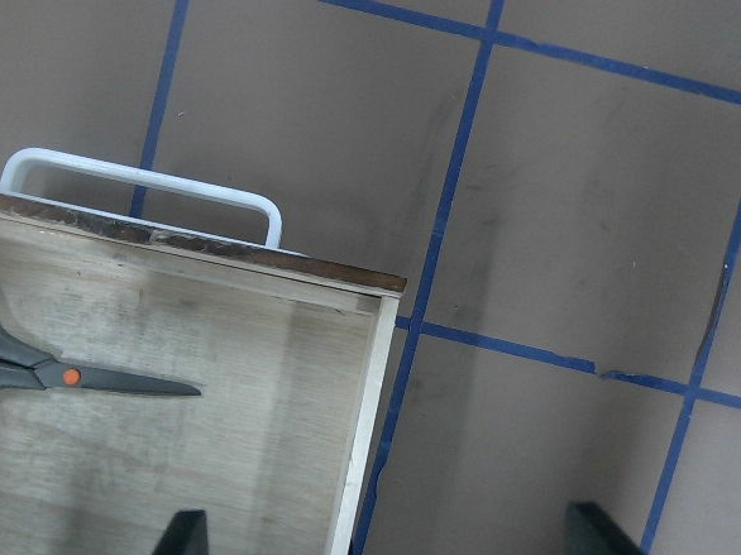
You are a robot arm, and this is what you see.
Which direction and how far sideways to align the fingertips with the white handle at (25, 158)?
left by 7.9 inches
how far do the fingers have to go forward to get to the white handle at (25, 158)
8.0 inches
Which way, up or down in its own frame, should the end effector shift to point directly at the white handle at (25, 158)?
up
